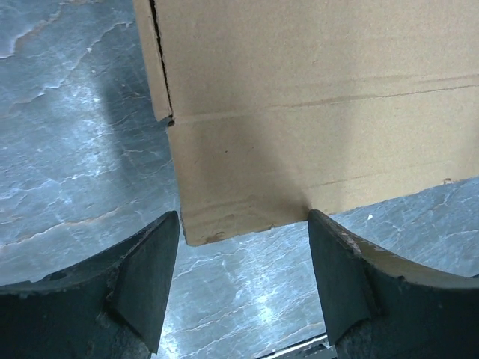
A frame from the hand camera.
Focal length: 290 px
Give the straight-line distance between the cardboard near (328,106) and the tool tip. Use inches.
2.7in
